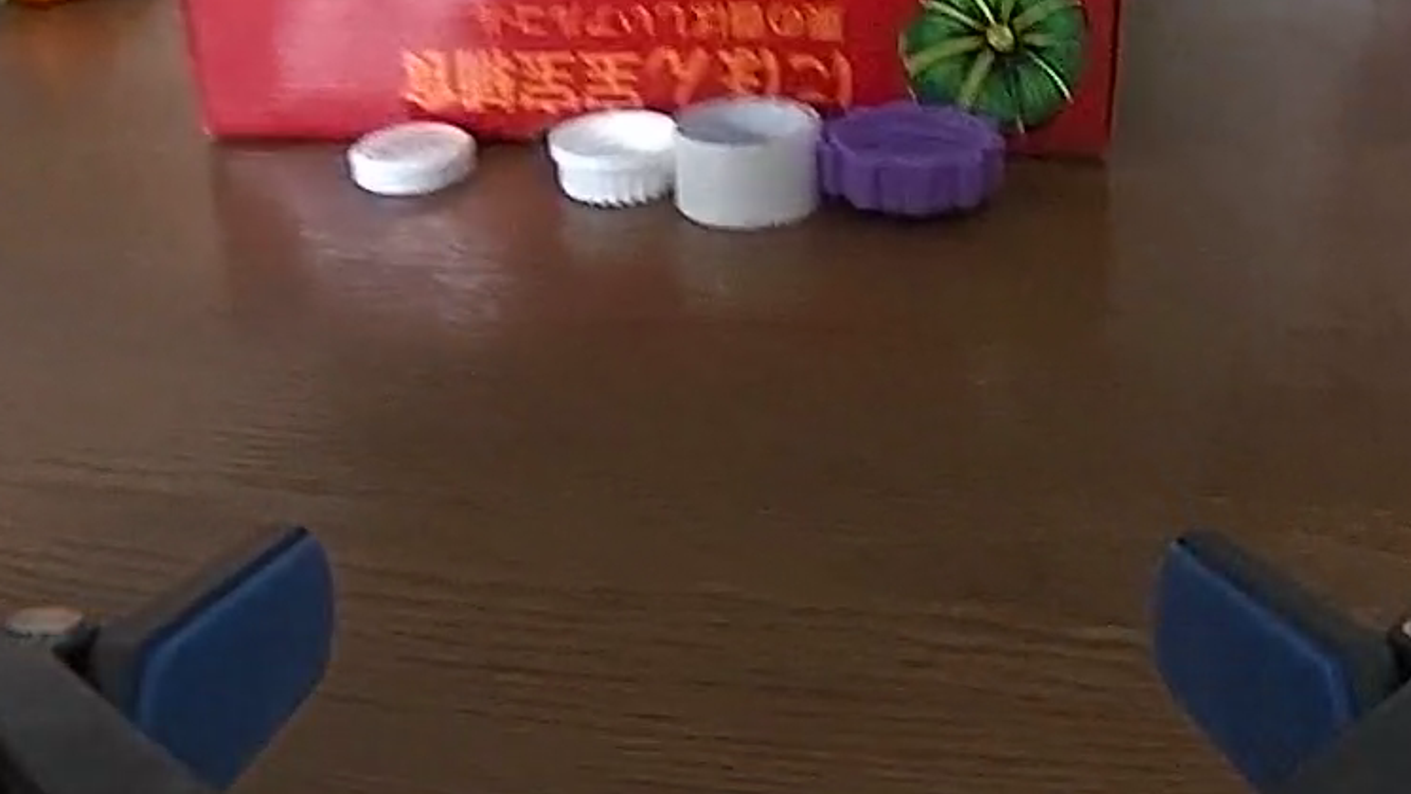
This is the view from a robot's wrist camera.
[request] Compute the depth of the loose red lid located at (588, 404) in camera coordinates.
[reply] This image doesn't seem to have a loose red lid in it.
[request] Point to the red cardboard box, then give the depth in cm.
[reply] (553, 23), 44.7 centimetres
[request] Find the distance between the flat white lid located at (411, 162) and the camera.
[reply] About 43.3 centimetres from the camera.
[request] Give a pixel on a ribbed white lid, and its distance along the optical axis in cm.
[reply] (616, 156), 41.7 centimetres
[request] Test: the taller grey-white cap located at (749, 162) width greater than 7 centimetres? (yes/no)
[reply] No
